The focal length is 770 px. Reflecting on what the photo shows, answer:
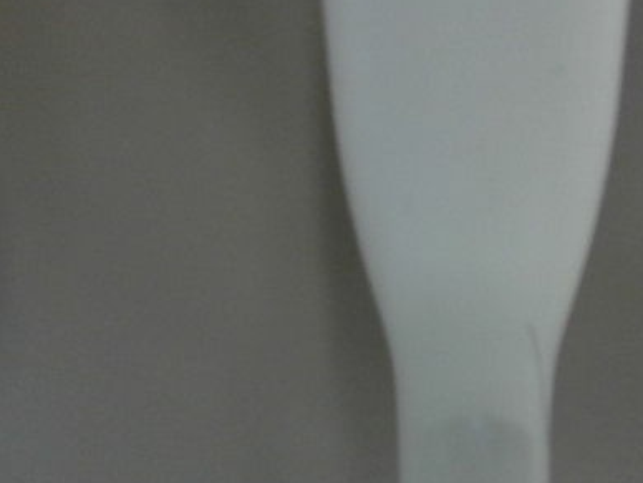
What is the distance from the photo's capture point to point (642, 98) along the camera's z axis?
0.758ft

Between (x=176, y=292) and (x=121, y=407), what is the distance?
0.057 m

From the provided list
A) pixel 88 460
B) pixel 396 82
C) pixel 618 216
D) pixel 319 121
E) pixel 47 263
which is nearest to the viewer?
pixel 396 82

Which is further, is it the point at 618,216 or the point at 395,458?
the point at 395,458

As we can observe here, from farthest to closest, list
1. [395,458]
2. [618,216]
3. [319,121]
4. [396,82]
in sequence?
1. [395,458]
2. [319,121]
3. [618,216]
4. [396,82]

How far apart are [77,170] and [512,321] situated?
7.61 inches

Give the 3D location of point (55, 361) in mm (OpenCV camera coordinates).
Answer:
(-106, 47, 324)

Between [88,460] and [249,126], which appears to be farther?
[88,460]

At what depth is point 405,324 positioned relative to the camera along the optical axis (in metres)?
0.167

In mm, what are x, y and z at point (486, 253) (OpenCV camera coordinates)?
(34, 2, 156)

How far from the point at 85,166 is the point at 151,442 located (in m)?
0.113

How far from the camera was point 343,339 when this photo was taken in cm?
28.4

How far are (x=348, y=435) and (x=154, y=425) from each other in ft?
0.262

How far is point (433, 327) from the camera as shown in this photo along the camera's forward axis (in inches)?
6.45

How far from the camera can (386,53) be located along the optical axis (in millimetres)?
144

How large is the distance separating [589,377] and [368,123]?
15.5 cm

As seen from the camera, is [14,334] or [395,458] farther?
[14,334]

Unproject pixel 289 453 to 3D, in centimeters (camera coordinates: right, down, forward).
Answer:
(-1.2, 8.1, 30.4)

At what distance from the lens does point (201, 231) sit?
0.289 meters

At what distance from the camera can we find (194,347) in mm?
303

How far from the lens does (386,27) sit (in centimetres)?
14.2

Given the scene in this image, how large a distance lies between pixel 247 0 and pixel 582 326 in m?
0.159

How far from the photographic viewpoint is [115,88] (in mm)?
283
